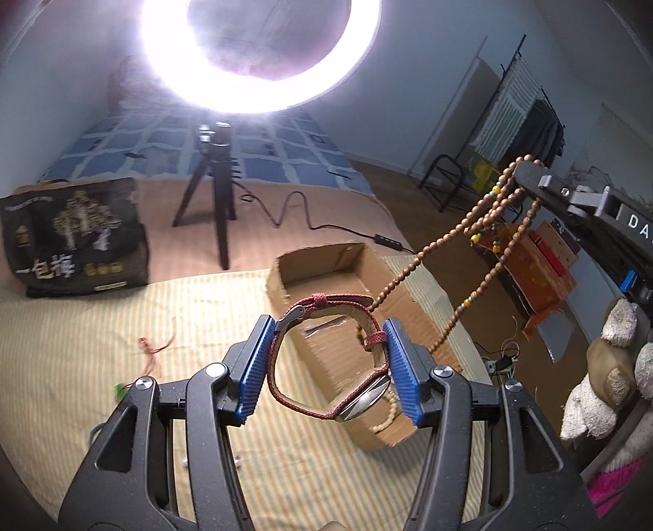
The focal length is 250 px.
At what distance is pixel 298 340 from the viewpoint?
26.9 centimetres

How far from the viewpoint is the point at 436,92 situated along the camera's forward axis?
149.7 cm

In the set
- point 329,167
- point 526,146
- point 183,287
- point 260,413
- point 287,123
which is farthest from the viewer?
point 526,146

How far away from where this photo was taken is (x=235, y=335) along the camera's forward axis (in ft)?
0.917

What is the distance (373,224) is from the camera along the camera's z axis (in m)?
0.577

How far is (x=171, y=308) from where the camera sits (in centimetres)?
26.7

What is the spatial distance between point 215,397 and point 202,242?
0.349 metres

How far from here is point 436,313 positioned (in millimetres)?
435

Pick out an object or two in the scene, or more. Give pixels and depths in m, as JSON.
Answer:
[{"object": "box", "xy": [326, 261], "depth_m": 0.381}, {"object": "stiff watch", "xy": [358, 404], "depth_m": 0.102}]

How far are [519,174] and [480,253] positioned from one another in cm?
167.9

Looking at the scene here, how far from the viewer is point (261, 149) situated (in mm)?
692

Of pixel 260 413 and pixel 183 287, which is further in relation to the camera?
pixel 183 287

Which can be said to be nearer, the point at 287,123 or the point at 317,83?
the point at 317,83

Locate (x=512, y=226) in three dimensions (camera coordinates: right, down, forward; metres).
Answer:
(1.279, -0.226, 1.389)

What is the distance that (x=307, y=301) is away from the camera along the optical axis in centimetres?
11.3

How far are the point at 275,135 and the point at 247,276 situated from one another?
66.5 centimetres

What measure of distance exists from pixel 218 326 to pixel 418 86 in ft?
6.398

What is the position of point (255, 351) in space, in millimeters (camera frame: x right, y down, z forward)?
(-28, 36, 90)
